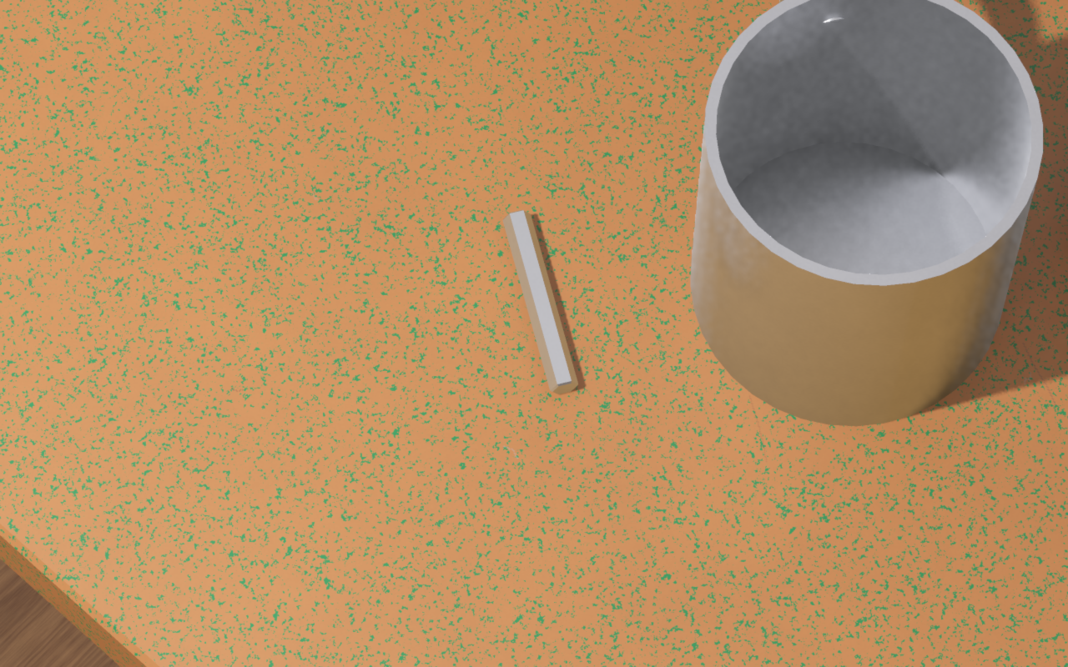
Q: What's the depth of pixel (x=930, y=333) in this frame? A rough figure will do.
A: 1149mm
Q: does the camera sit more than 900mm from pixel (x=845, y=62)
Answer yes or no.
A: yes
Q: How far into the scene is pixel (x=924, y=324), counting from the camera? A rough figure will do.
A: 1141mm
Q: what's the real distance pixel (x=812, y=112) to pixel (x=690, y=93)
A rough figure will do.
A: 46mm
